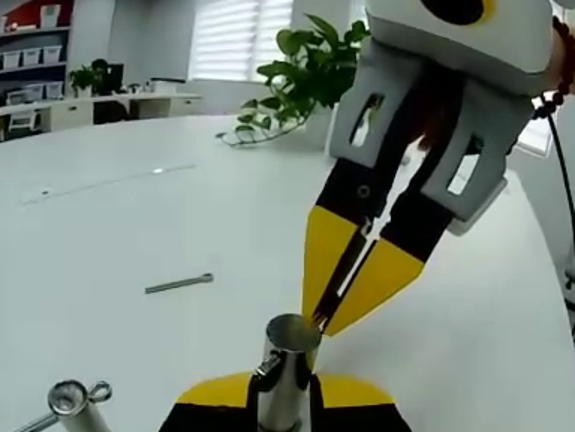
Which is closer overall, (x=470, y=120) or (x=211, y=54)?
(x=470, y=120)

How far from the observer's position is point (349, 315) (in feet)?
0.381

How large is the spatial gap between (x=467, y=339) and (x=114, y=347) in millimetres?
241

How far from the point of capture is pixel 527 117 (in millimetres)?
97

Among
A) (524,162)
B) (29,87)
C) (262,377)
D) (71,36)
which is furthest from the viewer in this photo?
(71,36)

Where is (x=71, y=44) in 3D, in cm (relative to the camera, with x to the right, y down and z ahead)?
(-329.7, -273.1, 353.0)

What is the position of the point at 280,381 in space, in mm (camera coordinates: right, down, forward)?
(-2, 57, 99)

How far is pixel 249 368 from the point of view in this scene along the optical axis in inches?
6.23

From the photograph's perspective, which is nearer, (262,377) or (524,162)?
(262,377)

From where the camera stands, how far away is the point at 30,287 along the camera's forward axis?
17.5 cm

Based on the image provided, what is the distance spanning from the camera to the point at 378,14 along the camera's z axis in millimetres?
103

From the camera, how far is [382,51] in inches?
4.82

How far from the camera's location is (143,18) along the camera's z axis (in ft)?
14.212

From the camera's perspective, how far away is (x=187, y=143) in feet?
2.201

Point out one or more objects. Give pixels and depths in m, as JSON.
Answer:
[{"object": "metal pin", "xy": [285, 365], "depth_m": 0.095}]

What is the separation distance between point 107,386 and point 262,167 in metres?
0.492

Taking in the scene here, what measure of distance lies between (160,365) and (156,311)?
0.154 ft

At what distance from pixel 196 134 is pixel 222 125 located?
0.729 ft
